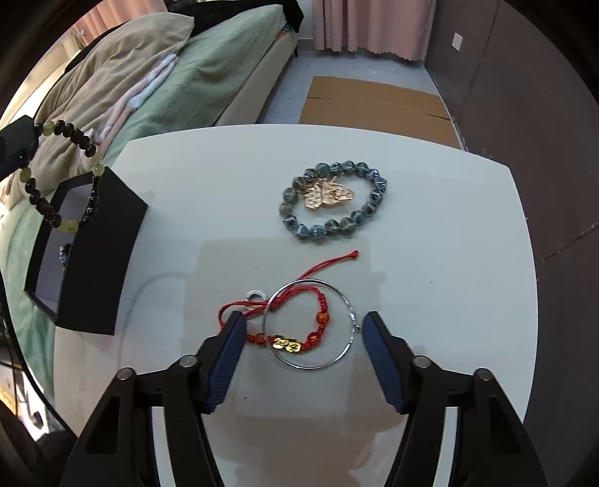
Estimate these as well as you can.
closest to cam between point column 356, row 327 and point column 163, row 270? Use a full sentence.
Of point column 163, row 270 and point column 356, row 327, the one nearer the lens is point column 356, row 327.

closest to cam between point column 386, row 382 and point column 277, row 210? Use a full sentence.
Of point column 277, row 210 and point column 386, row 382, the one nearer the lens is point column 386, row 382.

closest to cam between point column 268, row 296 and point column 193, row 434? Use a full sentence.
Of point column 193, row 434 and point column 268, row 296, the one nearer the lens is point column 193, row 434.

At what distance from the camera does point column 160, row 257 appear? Use a full sentence.
Seen from the camera, point column 160, row 257 lies at a depth of 14.8 centimetres.

I need the actual distance from point column 160, row 257 to point column 356, row 327, not the on-screen one. Use a full sentence.
Measured in 3D, the distance from point column 160, row 257 to point column 356, row 327 is 14.2 centimetres.

